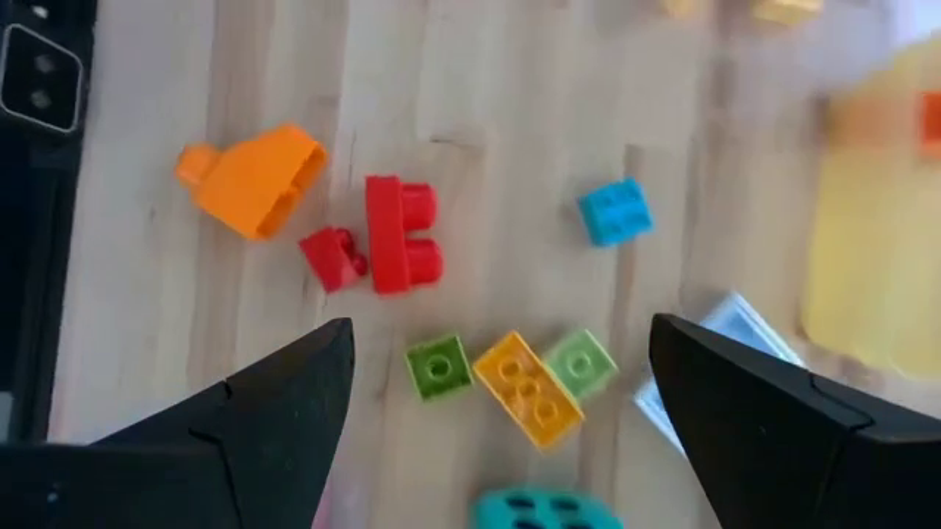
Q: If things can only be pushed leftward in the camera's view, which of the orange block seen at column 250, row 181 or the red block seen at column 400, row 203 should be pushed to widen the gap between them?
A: the orange block
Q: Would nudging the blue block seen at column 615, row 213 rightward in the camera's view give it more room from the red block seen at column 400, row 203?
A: yes
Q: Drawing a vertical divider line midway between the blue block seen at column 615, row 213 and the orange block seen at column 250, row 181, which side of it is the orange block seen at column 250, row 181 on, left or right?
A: left
